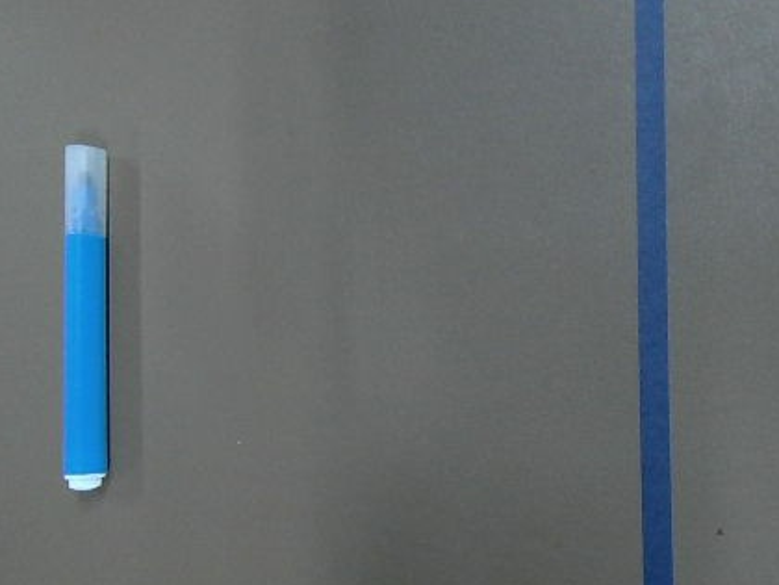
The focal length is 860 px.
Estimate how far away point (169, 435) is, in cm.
33.3
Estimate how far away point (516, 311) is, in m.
0.310
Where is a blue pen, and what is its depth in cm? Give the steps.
Pixel: (86, 400)
Edge pixels: (85, 145), (85, 489)
Apparent size = 489 - 145 = 344 px
True size ≈ 13.4 cm
Distance from the camera = focal length * true size / apparent size = 860 * 13.4 / 344 = 33.5 cm
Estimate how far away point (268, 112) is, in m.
0.334
